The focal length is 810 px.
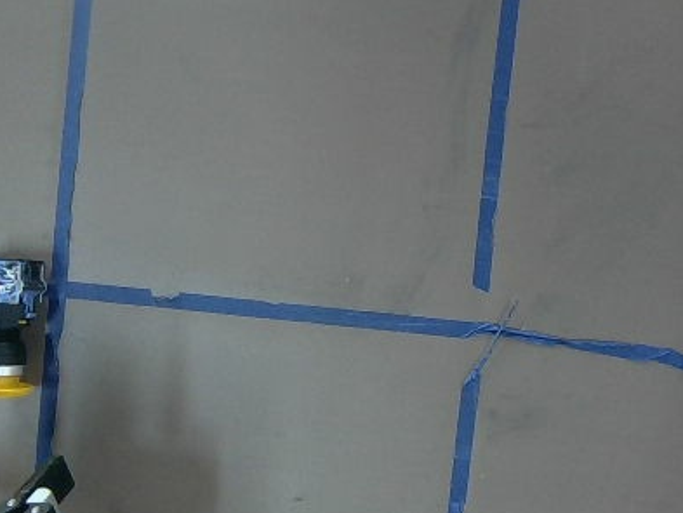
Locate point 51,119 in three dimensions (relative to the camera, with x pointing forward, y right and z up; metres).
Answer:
(0.478, -0.164, 0.078)

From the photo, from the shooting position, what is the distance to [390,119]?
458 mm

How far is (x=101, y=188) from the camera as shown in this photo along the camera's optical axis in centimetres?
47.5

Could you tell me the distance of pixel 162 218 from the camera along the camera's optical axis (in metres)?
0.472

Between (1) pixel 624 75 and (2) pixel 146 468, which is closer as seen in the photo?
(1) pixel 624 75

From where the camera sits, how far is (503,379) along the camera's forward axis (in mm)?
452

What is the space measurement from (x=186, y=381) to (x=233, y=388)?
27 mm

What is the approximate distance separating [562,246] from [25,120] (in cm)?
31.3

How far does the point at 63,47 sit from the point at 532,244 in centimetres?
28.8

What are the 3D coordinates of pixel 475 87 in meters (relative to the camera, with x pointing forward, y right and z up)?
(0.453, 0.075, 0.095)

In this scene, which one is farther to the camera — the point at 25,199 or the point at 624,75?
the point at 25,199

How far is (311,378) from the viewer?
1.521 ft

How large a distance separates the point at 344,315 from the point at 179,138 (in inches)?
5.40

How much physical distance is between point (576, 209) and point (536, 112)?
59 mm

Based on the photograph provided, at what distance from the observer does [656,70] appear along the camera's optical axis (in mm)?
442

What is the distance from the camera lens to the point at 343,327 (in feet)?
1.514

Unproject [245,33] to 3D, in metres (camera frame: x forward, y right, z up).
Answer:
(0.466, -0.053, 0.125)

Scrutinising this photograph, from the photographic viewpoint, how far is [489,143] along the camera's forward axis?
0.452m

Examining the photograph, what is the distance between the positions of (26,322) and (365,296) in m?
0.189

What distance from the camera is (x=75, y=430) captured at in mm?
479
